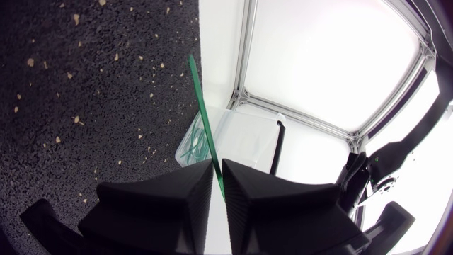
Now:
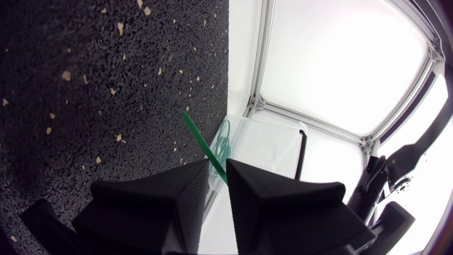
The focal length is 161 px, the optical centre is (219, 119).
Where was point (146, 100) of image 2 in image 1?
[103, 85]
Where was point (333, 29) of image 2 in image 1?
[318, 21]
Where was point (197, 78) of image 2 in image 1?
[161, 65]
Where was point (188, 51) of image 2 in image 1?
[148, 37]
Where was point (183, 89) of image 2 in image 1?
[145, 75]
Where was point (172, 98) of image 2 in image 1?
[132, 84]
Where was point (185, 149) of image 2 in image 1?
[152, 137]
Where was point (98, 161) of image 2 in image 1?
[58, 141]
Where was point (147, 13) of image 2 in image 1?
[102, 3]
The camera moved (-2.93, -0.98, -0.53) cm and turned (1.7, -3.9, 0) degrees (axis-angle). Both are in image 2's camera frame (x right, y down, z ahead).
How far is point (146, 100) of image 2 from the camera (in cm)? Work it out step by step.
Same point in image 1: (103, 85)
Lens distortion: too large to triangulate
Depth ≈ 11.2 cm
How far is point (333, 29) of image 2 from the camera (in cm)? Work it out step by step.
Same point in image 1: (318, 21)
Lens distortion: too large to triangulate
Depth ≈ 40.0 cm
